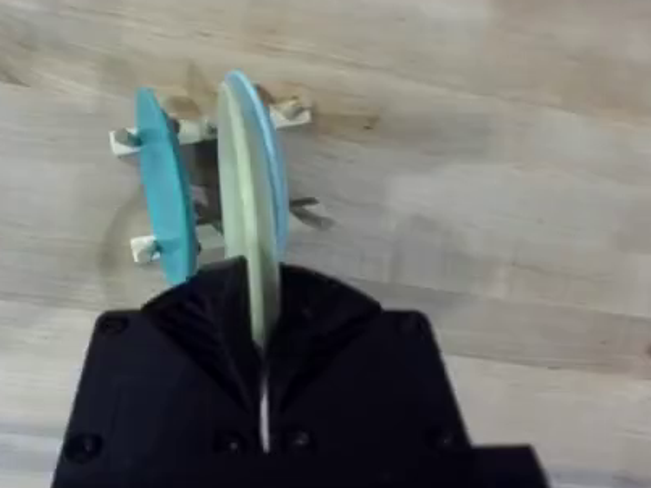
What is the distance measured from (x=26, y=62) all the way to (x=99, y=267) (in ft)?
0.445

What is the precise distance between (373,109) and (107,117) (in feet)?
0.572

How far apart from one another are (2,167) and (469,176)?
30.8 cm

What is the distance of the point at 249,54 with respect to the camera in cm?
37.7

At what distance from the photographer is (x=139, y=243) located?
0.357 m

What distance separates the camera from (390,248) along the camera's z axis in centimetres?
41.4

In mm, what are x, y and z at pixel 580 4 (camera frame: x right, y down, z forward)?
(174, -165, 425)

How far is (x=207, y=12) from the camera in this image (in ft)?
1.205

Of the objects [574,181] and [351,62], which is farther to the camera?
[574,181]

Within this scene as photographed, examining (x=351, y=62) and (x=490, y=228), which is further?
(x=490, y=228)

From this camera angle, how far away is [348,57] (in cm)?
39.2

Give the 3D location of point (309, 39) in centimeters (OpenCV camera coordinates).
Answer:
(-1.1, -13.3, 38.5)

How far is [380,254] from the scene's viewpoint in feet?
1.355

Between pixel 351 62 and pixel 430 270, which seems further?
pixel 430 270

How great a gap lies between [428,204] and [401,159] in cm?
3.7

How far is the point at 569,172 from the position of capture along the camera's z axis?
17.25 inches

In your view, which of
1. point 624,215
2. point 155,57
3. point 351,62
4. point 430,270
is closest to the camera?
point 155,57

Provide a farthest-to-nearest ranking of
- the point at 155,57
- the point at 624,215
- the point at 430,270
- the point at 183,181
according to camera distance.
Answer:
the point at 624,215, the point at 430,270, the point at 155,57, the point at 183,181

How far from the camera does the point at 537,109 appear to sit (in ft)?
1.401

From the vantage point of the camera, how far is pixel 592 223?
0.447m

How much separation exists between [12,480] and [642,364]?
0.455m

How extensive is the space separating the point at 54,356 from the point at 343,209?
0.214 metres

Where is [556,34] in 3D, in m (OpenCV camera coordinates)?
(0.157, -0.144, 0.424)
